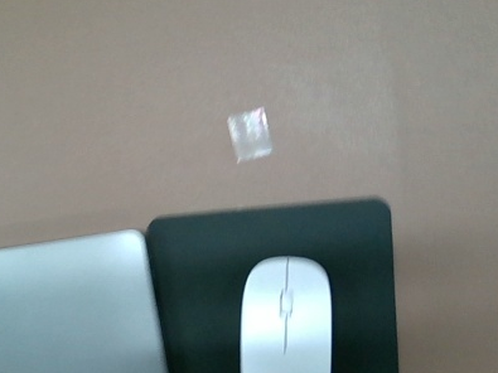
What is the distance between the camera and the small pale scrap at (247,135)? Estimated at 31.7 cm.
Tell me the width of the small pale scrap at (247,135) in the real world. Around 2.4 cm across.
